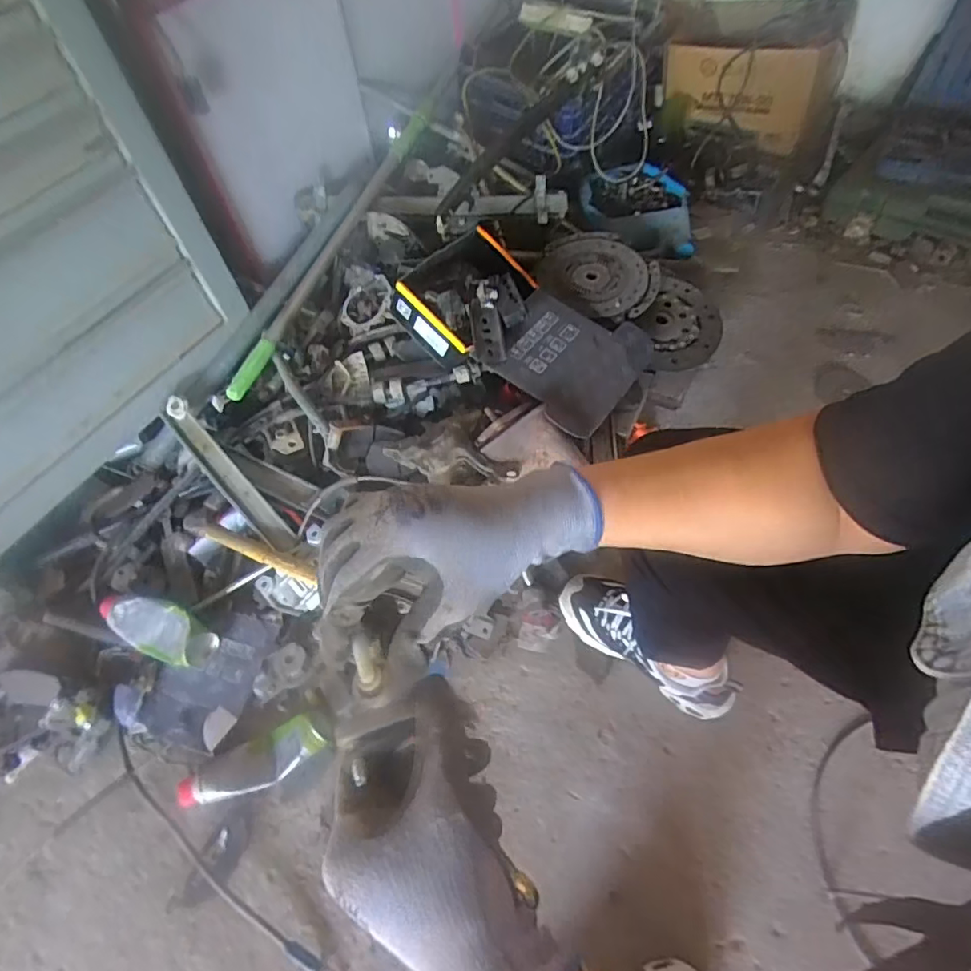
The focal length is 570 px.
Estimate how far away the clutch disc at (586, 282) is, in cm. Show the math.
Edge pixels: (547, 246), (641, 299)
True span ≈ 20.5 cm
Span in the image = √((641 - 547)² + (299 - 246)²) = 108 px
Depth = focal length × true span / span in the image = 570 × 20.5 / 108 = 108.2 cm
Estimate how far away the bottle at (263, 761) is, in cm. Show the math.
Edge pixels: (178, 806), (329, 731)
True span ≈ 23.7 cm
Span in the image = √((329 - 178)² + (806 - 731)²) = 169 px
Depth = focal length × true span / span in the image = 570 × 23.7 / 169 = 79.9 cm
